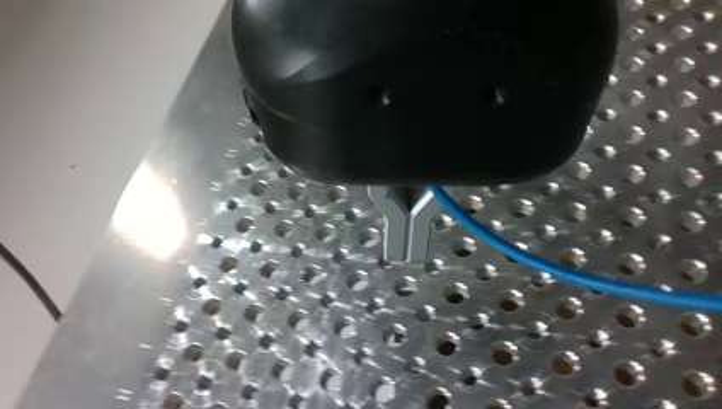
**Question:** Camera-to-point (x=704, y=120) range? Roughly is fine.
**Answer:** About 0.21 meters from the camera.

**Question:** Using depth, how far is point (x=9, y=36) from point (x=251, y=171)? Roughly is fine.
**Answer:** Around 0.27 meters.

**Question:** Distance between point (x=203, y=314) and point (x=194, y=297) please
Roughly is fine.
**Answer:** Estimated: 0.01 meters.

